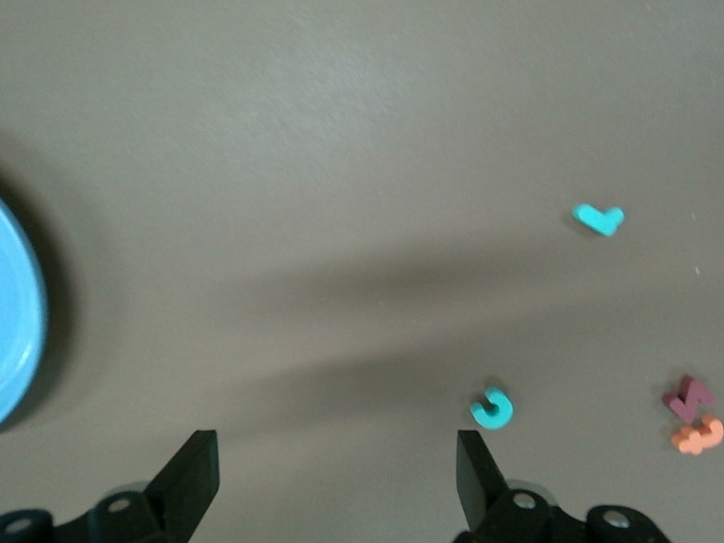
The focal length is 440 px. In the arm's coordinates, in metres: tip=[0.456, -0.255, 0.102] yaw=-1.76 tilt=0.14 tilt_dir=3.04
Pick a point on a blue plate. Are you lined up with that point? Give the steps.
Blue plate: at (24, 304)
Spot straight below the gripper: (346, 337)
Offset right in the image ≈ -0.183 m
Offset up in the image ≈ 0.030 m
Image right, in the arm's axes = (cos(yaw), sin(yaw)) = (cos(-1.76), sin(-1.76)) = (-0.188, -0.982)
Image up, in the arm's axes = (-sin(yaw), cos(yaw)) = (0.982, -0.188)
Move = offset right · image right + offset up · image up = -0.183 · (-0.188, -0.982) + 0.030 · (0.982, -0.188) = (0.064, 0.174) m
Goal = tip + move = (0.456, -0.255) + (0.064, 0.174) = (0.520, -0.081) m
Distance to move = √(0.064² + 0.174²) = 0.185 m
Lined up (within 0.02 m)? 0.185 ≥ 0.02, so no
